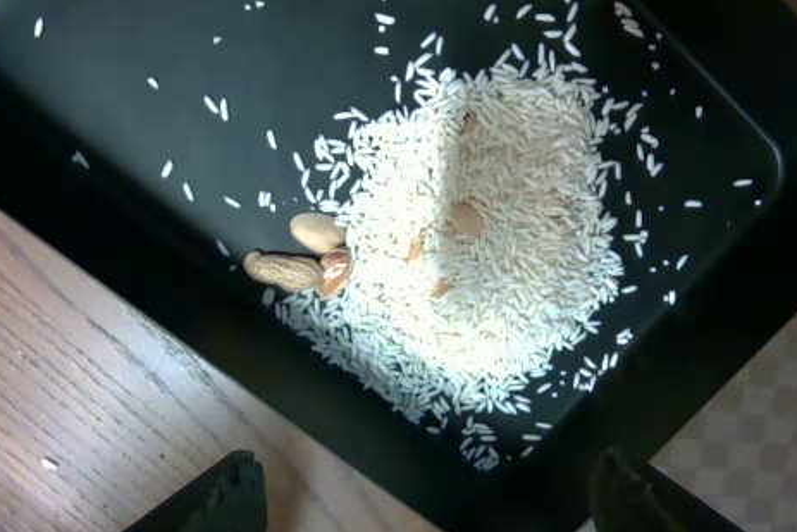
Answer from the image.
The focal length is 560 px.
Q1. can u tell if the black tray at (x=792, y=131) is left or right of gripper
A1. right

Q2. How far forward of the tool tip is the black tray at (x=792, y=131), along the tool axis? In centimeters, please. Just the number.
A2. 12.3

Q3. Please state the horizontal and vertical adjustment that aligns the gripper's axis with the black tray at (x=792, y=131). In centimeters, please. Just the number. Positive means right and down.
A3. (12.7, -3.5)

